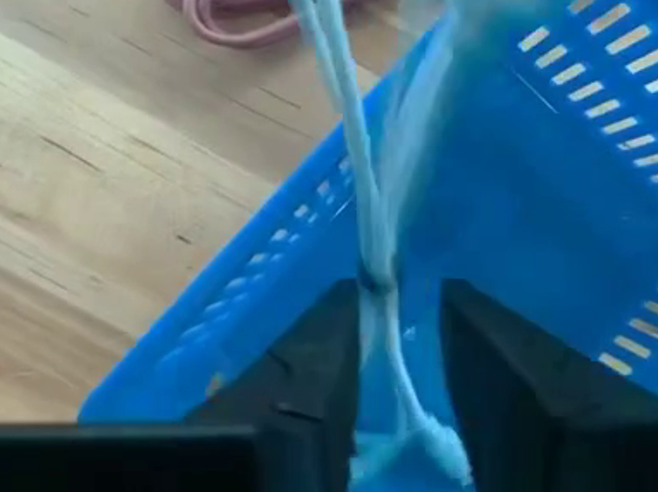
> Would the gripper still be short of the blue basket at pixel 619,221 after advancing 5 cm in the direction it points? Yes or no?
Yes.
> If you want to line up with the blue basket at pixel 619,221, is it a left or a right move?
Right.
